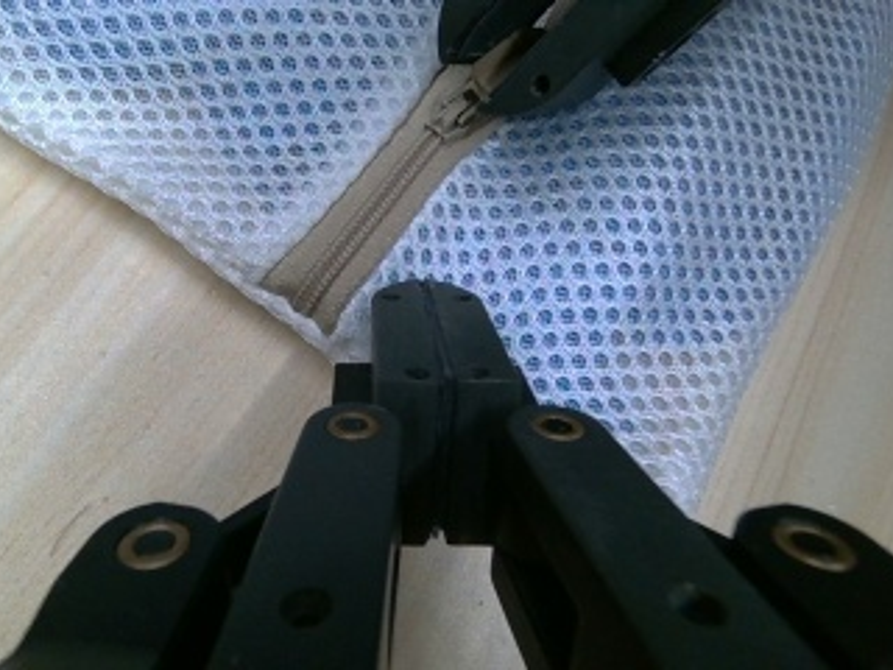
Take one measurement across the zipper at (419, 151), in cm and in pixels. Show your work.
Actual span ≈ 6.5 cm
Opposite edges: (294, 308), (513, 36)
Apparent span = √((513 − 294)² + (308 − 36)²) = 349 px
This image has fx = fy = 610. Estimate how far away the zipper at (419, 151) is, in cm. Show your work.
Depth = focal length × actual span / apparent span = 610 × 6.5 / 349 = 11.4 cm
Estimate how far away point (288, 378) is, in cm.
11.1
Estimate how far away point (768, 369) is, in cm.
12.6
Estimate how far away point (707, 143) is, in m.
0.117
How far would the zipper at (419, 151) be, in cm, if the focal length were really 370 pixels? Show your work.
Depth = focal length × actual span / apparent span = 370 × 6.5 / 349 = 6.9 cm
